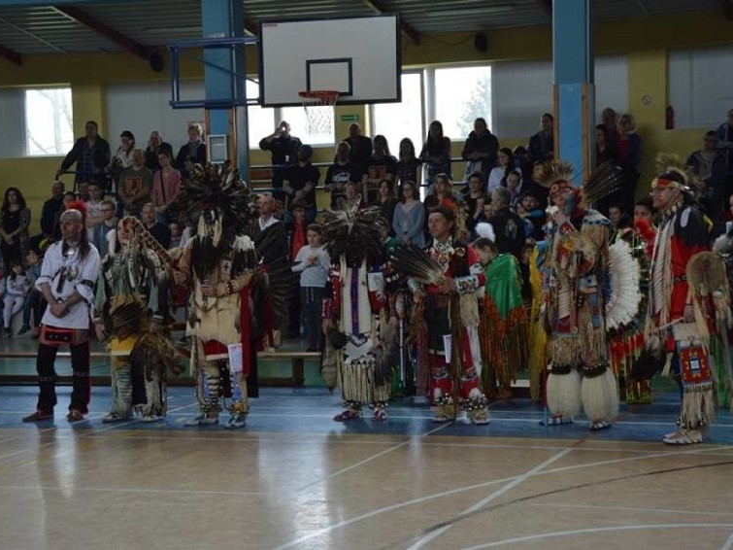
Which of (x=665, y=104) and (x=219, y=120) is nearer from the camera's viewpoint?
(x=219, y=120)

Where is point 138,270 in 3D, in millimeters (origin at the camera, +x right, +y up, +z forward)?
(-1660, 32, 9254)

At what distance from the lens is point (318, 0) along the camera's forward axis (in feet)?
53.7

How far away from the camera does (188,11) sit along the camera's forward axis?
17.5 meters

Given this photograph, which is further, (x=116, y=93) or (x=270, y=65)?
(x=116, y=93)

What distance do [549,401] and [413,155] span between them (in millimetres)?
7122

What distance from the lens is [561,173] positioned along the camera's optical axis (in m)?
8.29

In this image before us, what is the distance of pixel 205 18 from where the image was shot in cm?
1354

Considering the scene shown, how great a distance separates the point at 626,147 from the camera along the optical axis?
15.5 meters

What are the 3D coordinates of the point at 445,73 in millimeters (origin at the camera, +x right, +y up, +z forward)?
(1177, 3015, 19028)

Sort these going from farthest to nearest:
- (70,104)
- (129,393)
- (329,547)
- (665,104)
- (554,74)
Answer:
(70,104) > (665,104) > (554,74) > (129,393) > (329,547)

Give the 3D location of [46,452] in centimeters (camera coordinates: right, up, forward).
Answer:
(-205, -113, 812)

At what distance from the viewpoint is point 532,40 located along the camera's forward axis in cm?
1823

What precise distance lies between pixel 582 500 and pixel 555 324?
7.21 feet

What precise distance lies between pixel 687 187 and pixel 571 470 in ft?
6.54

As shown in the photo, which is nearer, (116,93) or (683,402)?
(683,402)

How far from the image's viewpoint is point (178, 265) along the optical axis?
29.4 feet

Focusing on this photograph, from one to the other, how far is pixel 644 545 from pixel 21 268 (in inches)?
504

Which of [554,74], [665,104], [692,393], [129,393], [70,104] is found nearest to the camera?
[692,393]

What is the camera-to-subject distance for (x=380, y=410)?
8.97 m

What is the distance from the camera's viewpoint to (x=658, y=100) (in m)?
17.5

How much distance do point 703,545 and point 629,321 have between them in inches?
123

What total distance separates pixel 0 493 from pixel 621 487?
3.32 metres
